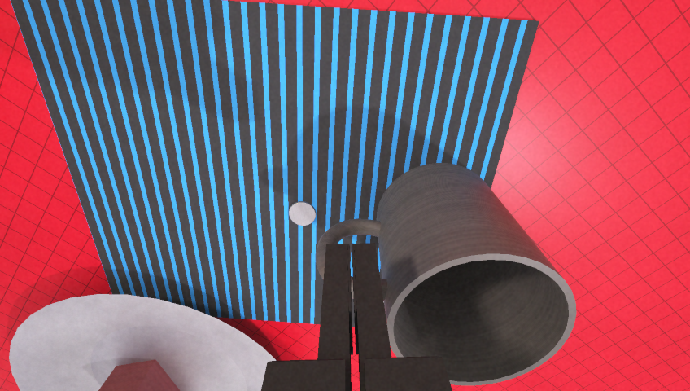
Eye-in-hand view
**What is the range offset of the mug near (468,300) behind the point at (443,257)? Round it.**
7 centimetres

**Which has the larger depth value, the coin near (302,213) or the plate near (129,336)?**
the plate

**Which sits closer to the camera, the point at (502,210) or the point at (645,198), in this frame?**
the point at (502,210)

**Estimate the distance from the camera to the point at (534,252). Round it.**
14 centimetres

**Tell me the distance from the viewpoint to the point at (210,222). Round it.**
24 centimetres

